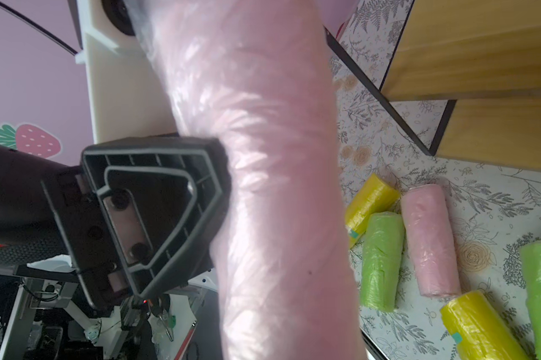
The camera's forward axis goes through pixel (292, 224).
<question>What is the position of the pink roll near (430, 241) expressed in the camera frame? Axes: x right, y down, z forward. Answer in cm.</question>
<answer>(18.4, 2.7, 37.4)</answer>
